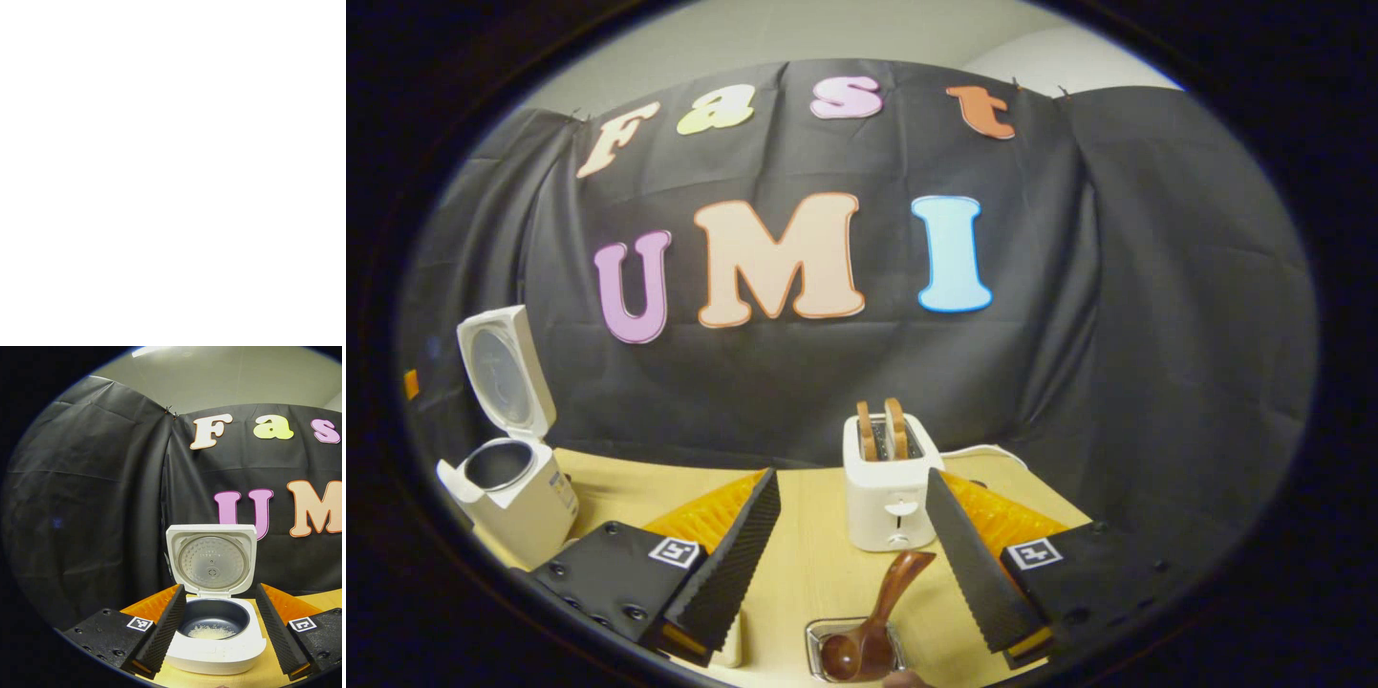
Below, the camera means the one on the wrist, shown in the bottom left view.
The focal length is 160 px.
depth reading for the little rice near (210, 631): 312 mm
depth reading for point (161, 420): 877 mm
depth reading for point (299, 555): 487 mm
